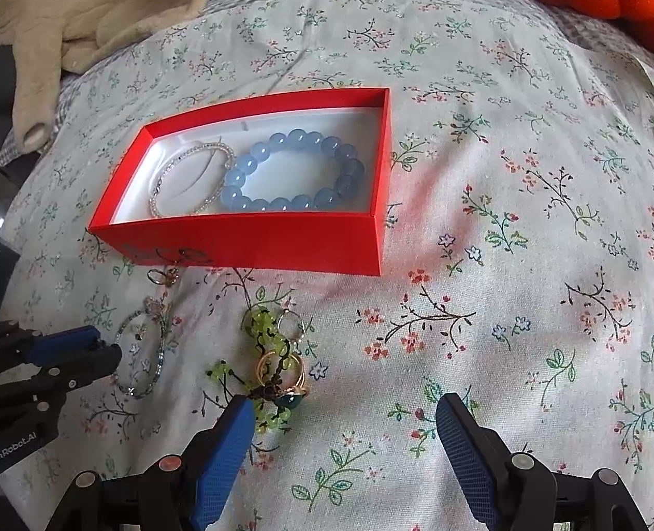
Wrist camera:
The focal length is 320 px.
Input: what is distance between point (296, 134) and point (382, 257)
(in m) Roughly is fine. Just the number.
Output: 0.08
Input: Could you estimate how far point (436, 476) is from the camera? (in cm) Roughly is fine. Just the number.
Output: 12
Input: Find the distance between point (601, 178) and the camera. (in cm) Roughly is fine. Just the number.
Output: 17
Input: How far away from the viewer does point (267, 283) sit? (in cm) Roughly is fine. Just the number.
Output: 18
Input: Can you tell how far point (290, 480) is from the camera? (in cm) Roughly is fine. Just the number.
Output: 13
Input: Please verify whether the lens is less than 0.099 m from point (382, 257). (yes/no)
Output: no
